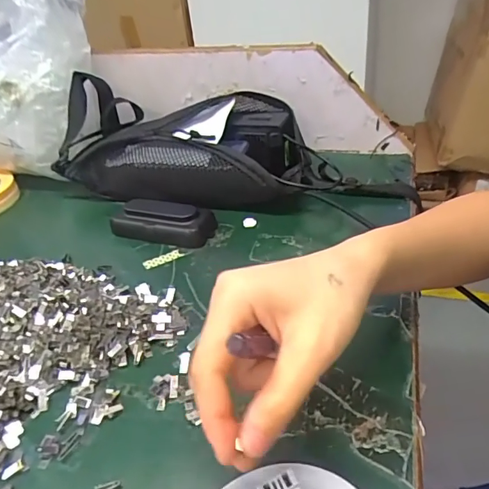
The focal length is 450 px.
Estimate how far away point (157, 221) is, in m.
0.447
